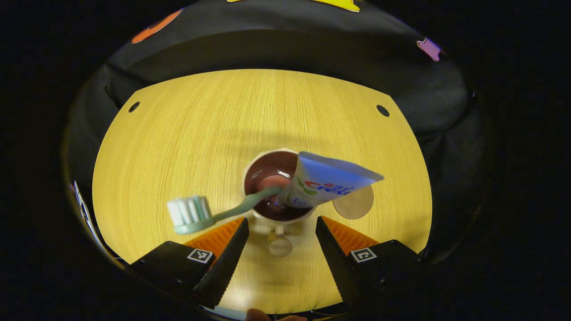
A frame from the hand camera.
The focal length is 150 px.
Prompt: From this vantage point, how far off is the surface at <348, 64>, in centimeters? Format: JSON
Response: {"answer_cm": 32.9}

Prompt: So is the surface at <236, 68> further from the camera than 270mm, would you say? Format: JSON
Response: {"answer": true}

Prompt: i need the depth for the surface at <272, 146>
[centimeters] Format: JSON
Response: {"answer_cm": 25.5}

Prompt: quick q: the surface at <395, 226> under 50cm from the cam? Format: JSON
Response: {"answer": true}

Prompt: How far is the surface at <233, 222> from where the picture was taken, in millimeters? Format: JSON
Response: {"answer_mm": 132}

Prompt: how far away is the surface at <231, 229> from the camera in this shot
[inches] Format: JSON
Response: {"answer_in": 4.6}

